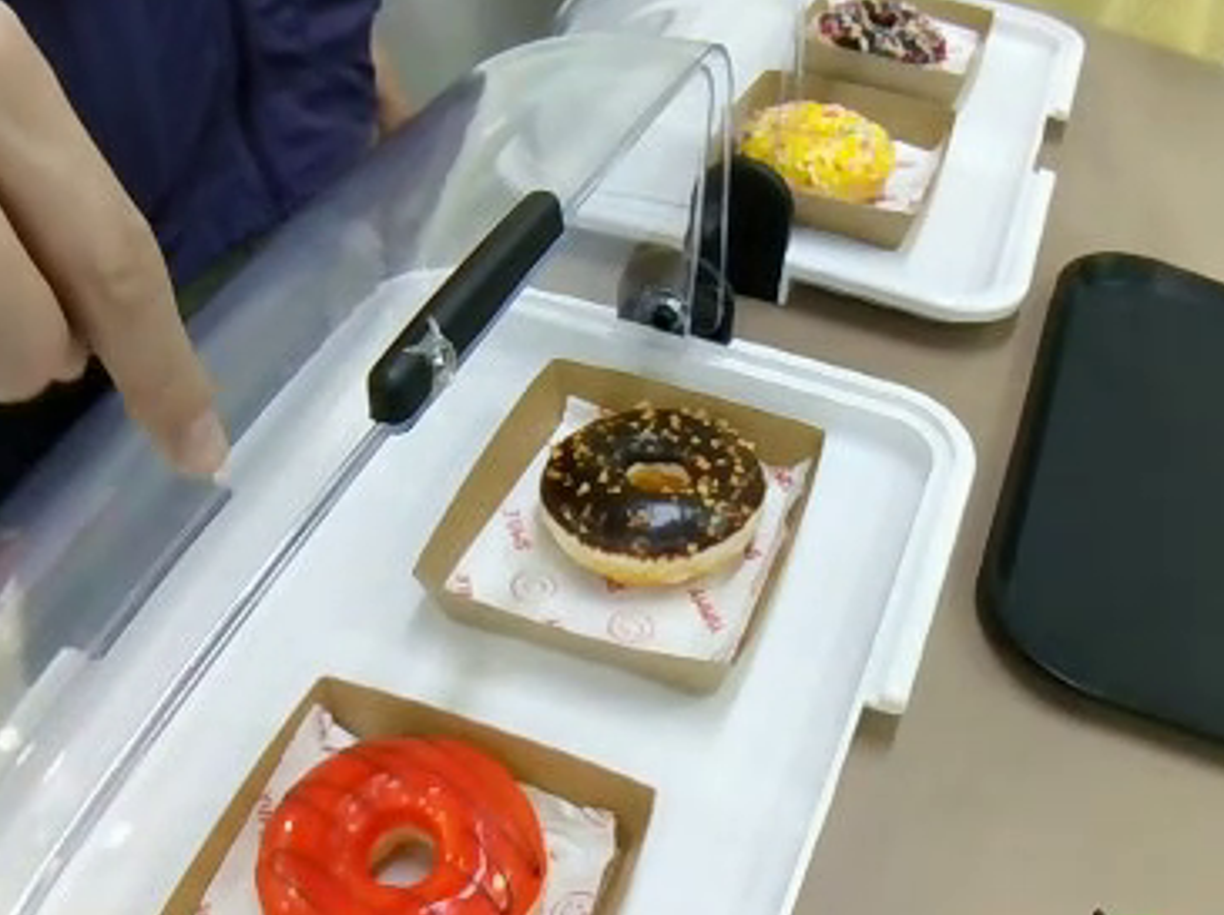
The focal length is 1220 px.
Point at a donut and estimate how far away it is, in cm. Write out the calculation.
Location: (397, 796)
Endpoints: (263, 828), (541, 891)
Size in the image = √((541 - 263)² + (891 - 828)²) = 285 px
Actual size ≈ 9.4 cm
Distance from the camera = focal length × actual size / size in the image = 1220 × 9.4 / 285 = 40.2 cm
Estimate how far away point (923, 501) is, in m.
0.524
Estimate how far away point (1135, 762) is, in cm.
46.1
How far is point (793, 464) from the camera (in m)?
0.545
